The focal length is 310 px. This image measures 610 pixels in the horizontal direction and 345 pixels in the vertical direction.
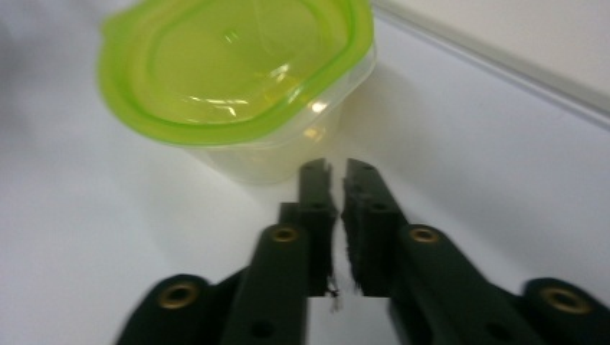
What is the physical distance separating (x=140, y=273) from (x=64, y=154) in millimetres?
98

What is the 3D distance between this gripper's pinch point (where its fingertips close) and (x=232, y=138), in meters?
0.039

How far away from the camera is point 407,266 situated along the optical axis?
0.065 m

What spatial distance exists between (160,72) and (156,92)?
12mm

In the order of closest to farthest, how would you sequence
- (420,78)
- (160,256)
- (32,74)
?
(160,256), (420,78), (32,74)

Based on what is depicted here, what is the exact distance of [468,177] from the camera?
0.141 metres

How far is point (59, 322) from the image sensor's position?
0.443 feet

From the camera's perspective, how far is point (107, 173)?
172mm

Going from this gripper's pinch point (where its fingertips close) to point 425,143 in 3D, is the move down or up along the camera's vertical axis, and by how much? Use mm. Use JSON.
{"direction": "up", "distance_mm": 21}

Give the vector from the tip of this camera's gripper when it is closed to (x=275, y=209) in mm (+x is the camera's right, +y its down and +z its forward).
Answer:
(-22, 11, 34)

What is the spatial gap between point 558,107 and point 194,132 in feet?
0.554

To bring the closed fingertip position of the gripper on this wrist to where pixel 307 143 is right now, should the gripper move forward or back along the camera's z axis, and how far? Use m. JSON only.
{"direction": "forward", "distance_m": 0.047}

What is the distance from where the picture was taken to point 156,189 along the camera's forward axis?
6.38 inches

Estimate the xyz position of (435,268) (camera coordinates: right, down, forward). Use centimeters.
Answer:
(2.5, 1.9, 6.0)

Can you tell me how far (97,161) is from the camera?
17.7cm

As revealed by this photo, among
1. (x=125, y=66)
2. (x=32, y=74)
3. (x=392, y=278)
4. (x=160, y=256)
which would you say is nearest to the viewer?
(x=392, y=278)

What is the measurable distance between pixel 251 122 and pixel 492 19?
6.08 inches

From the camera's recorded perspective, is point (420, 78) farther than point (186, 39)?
Yes

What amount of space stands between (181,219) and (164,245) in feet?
0.046

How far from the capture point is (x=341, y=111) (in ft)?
0.557

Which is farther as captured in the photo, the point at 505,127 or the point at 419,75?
the point at 419,75

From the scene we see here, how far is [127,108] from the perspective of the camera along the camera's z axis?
10.8 centimetres

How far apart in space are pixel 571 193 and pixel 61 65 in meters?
0.319

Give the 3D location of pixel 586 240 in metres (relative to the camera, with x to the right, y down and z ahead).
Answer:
(0.110, 0.027, 0.121)

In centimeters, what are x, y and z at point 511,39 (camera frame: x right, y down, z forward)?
(10.6, -6.8, 16.0)

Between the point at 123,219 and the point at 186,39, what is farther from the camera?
the point at 123,219

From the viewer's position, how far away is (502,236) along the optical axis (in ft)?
0.415
